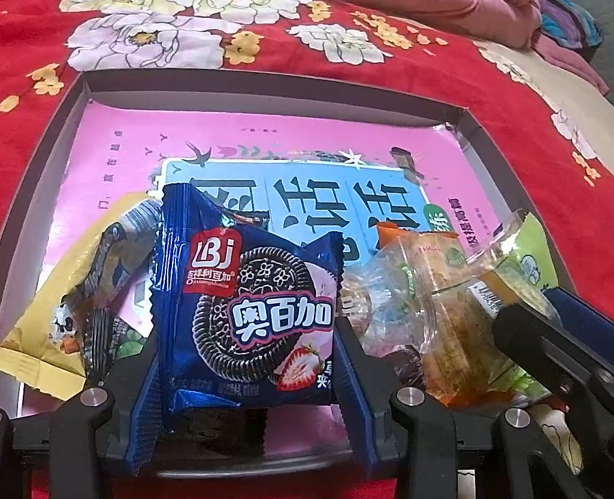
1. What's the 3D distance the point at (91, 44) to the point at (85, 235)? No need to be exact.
23 centimetres
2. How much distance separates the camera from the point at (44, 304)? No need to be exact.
10 centimetres
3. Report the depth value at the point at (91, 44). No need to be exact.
25 centimetres
